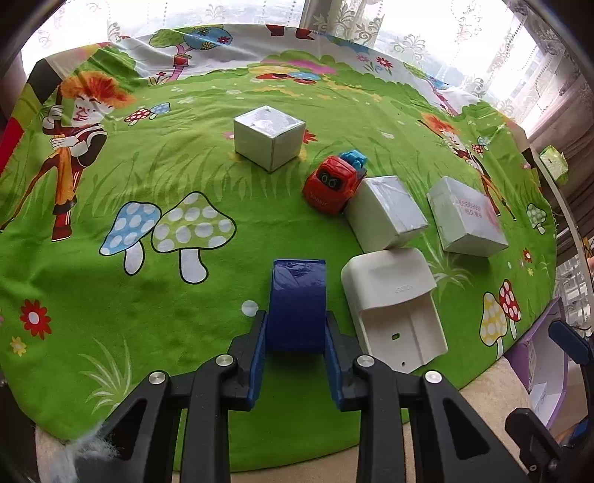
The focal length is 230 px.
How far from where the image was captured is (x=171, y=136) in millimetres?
179

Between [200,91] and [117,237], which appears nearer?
[117,237]

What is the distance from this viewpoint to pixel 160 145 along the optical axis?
172 mm

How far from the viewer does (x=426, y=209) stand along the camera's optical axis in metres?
0.19

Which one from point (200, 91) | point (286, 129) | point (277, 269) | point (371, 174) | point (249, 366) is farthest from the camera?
point (200, 91)

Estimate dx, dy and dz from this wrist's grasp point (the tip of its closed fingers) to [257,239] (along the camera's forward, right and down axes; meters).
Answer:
(0.017, -0.023, -0.046)

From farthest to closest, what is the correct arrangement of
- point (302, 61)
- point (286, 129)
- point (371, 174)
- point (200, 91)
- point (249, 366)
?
point (302, 61), point (200, 91), point (371, 174), point (286, 129), point (249, 366)

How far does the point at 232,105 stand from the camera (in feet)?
0.71

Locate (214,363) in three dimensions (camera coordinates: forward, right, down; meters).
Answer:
(0.077, -0.030, 0.040)

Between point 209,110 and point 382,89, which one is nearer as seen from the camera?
point 209,110

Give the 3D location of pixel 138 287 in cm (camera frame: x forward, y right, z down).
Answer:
(11.7, -9.5, 1.8)

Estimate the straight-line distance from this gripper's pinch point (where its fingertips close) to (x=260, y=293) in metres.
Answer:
0.02

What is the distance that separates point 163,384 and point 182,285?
7.2 centimetres

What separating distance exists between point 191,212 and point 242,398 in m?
0.13

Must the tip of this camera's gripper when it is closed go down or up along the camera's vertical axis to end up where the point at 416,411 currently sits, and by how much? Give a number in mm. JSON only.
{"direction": "down", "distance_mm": 20}

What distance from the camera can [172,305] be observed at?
0.12 m

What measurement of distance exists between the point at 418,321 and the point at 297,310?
0.311 ft

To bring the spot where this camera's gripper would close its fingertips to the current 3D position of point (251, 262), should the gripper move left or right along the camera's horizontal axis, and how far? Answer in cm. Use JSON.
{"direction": "left", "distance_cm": 2.5}

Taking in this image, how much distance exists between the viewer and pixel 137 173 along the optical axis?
0.511 feet

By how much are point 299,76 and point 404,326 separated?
38.1cm

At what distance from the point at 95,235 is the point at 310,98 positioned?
292 mm

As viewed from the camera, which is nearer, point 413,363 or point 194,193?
point 413,363

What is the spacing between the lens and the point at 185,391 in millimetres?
64

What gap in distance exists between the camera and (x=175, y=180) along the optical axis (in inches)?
6.20

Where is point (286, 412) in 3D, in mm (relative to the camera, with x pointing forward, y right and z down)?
(107, -3, 87)

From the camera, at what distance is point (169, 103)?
20.8 cm

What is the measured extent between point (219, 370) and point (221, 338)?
48 millimetres
